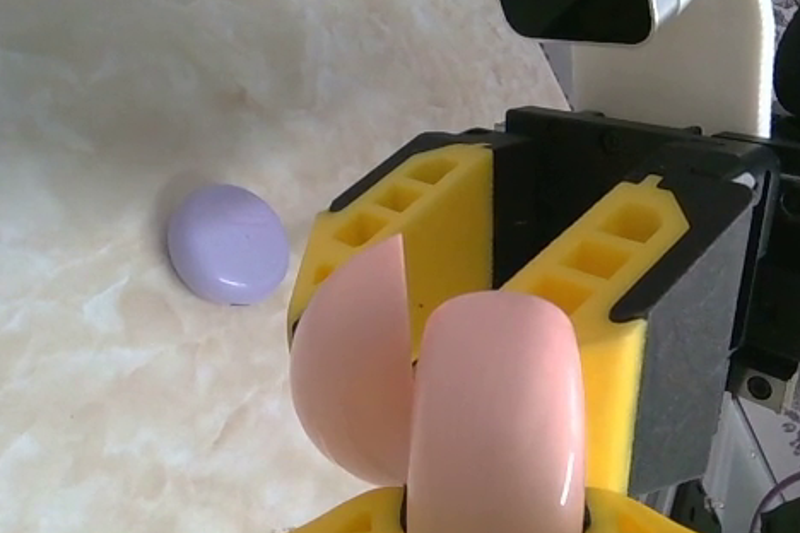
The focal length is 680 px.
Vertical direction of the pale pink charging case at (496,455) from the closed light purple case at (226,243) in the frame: down
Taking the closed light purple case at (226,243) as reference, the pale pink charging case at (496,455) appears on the right side in the photo.
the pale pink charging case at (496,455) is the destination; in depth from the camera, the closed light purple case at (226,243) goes closer
